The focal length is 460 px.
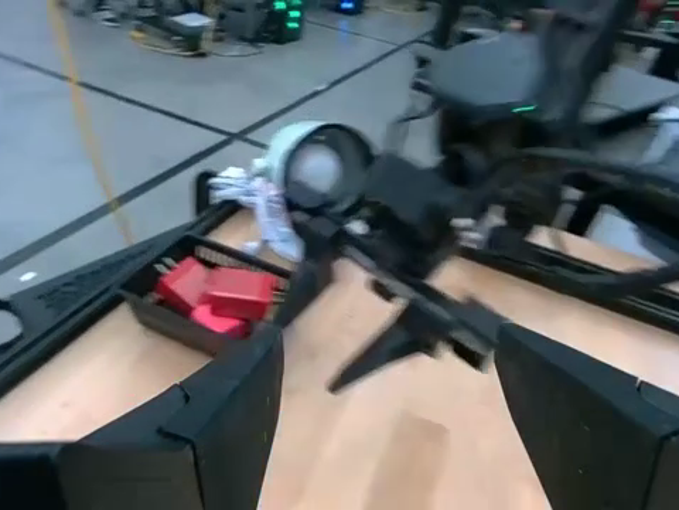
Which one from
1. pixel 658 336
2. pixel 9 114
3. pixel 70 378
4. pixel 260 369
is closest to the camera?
pixel 260 369

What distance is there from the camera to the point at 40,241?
1.824 meters

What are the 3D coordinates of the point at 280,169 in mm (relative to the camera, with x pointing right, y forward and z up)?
(-60, 470, 87)

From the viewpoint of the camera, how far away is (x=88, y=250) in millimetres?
1828

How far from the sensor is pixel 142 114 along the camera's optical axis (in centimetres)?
294.5

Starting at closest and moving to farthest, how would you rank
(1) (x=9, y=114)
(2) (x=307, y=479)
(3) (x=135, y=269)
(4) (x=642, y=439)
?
1. (4) (x=642, y=439)
2. (2) (x=307, y=479)
3. (3) (x=135, y=269)
4. (1) (x=9, y=114)

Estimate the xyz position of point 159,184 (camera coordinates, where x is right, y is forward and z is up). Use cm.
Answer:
(-89.9, 229.1, 34.9)

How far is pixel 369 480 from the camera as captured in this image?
1.188 ft

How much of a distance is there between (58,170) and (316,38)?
364.8cm

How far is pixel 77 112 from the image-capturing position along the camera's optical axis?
2.801 m

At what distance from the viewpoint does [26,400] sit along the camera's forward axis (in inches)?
14.65

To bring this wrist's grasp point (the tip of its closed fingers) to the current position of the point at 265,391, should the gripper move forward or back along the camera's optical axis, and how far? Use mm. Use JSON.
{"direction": "back", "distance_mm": 20}

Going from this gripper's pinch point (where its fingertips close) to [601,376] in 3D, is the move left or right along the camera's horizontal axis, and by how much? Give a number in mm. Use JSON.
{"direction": "right", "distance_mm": 33}

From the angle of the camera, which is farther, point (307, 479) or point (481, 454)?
point (481, 454)

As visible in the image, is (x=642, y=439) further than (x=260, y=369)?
No

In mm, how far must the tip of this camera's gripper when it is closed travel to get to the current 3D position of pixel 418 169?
173

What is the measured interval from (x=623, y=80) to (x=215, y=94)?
2943 mm

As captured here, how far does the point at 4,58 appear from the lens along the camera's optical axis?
3.276m

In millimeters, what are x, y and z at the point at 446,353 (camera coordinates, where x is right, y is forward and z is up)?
(114, 485, -105)

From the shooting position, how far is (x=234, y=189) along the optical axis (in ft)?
2.028

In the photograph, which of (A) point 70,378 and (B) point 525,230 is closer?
(A) point 70,378

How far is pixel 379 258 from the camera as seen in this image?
305mm

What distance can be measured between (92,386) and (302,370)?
0.183m

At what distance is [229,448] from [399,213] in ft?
0.669

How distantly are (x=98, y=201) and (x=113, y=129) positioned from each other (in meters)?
0.805

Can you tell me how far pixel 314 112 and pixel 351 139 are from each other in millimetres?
2934

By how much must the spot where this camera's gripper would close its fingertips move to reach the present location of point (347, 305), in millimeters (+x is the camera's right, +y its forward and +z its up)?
(-3, 413, -37)
